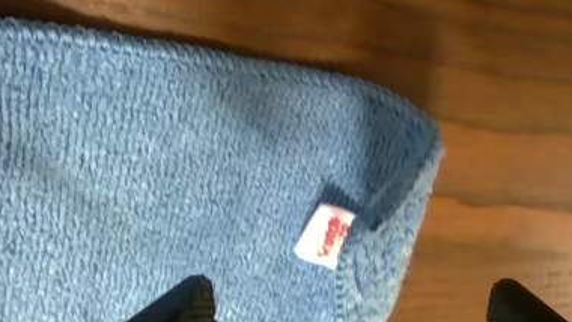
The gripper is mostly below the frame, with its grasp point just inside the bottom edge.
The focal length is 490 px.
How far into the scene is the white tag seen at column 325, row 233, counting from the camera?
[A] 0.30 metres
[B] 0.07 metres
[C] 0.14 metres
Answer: C
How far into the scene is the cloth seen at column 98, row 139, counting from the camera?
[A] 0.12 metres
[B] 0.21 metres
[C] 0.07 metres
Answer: A
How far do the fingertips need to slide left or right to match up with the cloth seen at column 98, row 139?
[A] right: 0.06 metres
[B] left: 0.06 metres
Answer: B
